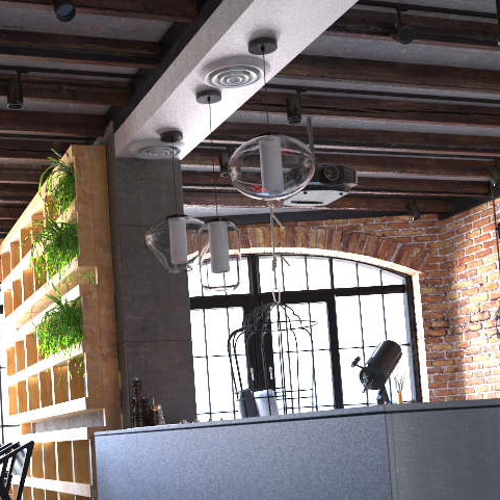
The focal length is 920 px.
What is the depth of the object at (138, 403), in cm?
506.7
